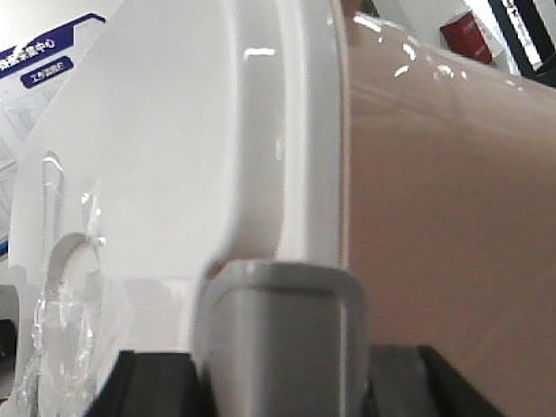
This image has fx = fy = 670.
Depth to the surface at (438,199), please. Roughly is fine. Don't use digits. One hundred sixty-eight millimetres.
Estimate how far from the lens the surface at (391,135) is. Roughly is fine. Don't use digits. One hundred sixty millimetres.
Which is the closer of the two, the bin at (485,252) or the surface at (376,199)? The surface at (376,199).
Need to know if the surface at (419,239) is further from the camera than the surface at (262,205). Yes.
